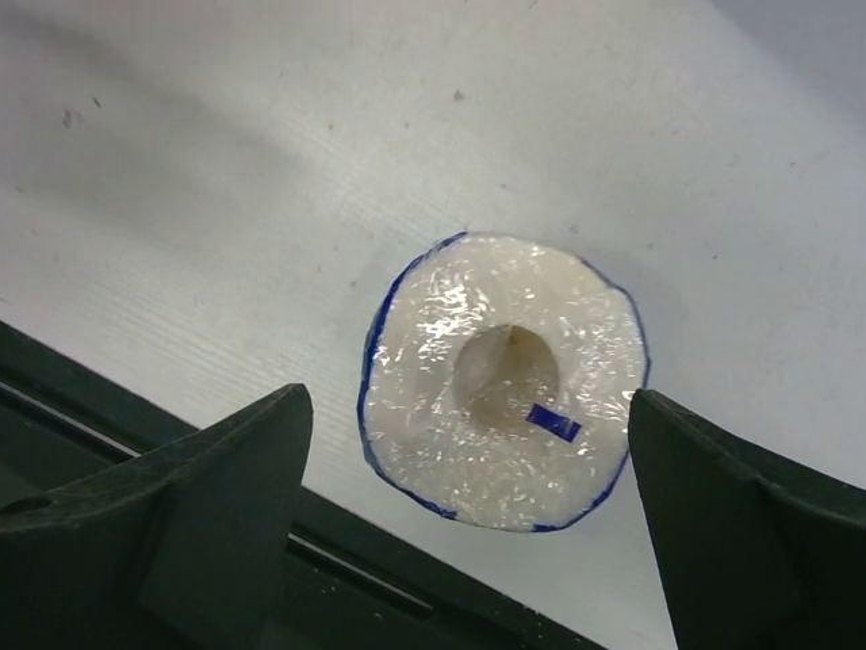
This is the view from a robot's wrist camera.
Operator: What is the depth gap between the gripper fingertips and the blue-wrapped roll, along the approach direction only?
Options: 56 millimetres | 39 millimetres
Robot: 39 millimetres
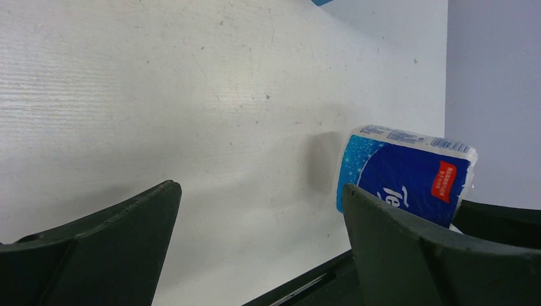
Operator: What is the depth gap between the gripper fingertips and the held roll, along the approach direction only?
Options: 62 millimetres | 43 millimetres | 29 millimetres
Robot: 62 millimetres
